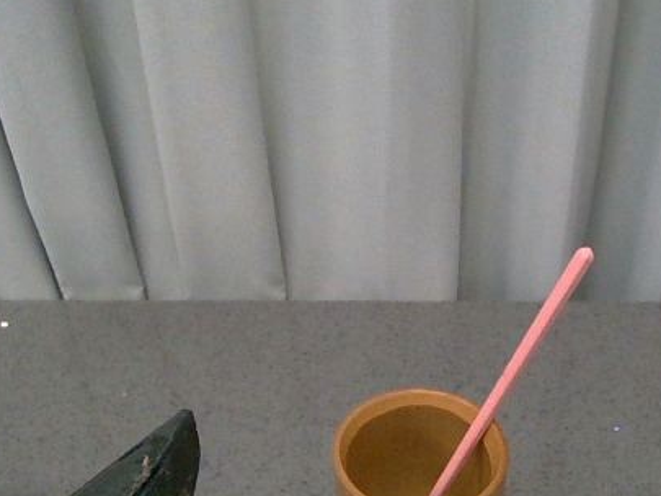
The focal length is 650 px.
### Is it the case that the spot at (88, 59) lies farther from the camera than the spot at (56, 480)?
yes

### camera distance: the spot at (190, 317) less than the spot at (136, 423)?
no

### Estimate the distance from the camera to the spot at (459, 327). [cm]
58.5 centimetres

